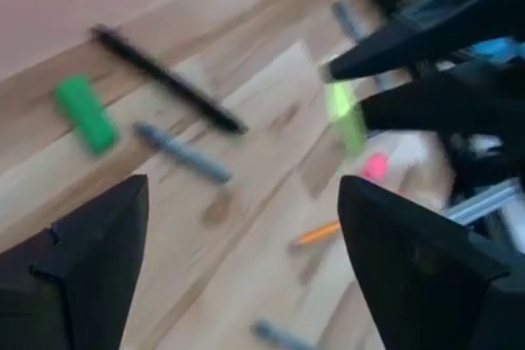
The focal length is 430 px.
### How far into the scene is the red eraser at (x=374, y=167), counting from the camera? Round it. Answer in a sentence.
The camera is 0.48 m from the red eraser at (x=374, y=167).

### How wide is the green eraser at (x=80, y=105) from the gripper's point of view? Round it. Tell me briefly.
Approximately 0.02 m.

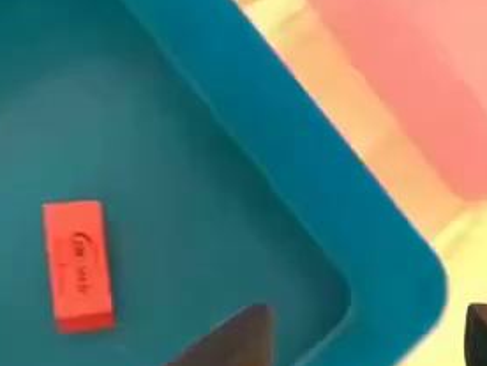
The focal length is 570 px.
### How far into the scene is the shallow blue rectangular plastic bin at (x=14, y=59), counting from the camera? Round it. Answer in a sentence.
The camera is 0.24 m from the shallow blue rectangular plastic bin at (x=14, y=59).

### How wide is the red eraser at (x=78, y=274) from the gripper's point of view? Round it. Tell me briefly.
Approximately 0.02 m.

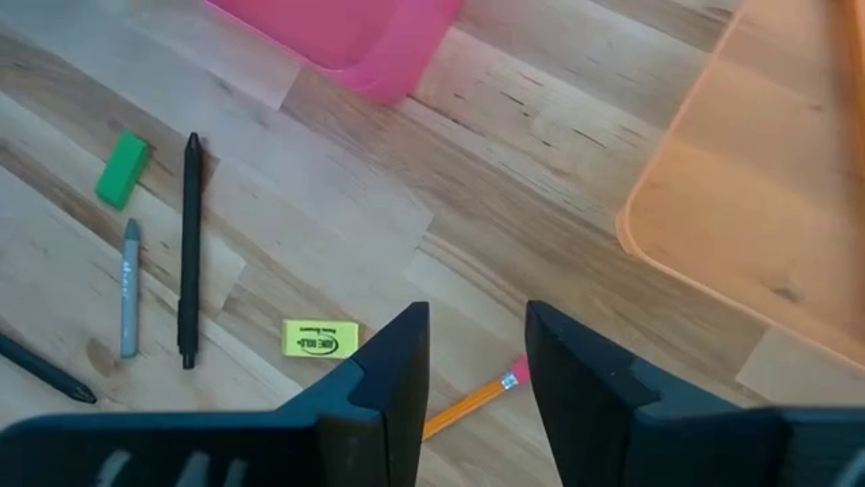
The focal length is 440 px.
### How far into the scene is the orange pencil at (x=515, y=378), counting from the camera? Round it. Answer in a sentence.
The camera is 0.23 m from the orange pencil at (x=515, y=378).

